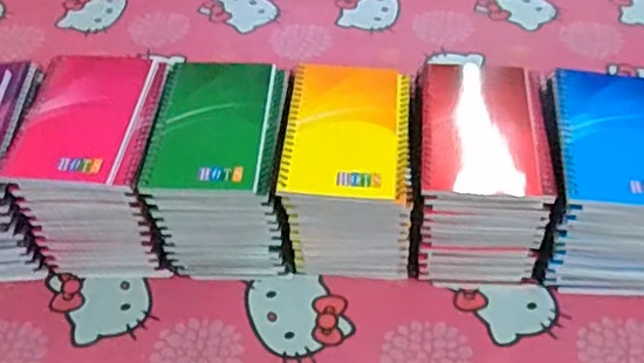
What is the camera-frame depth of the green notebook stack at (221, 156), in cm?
54.1
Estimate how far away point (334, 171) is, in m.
0.489
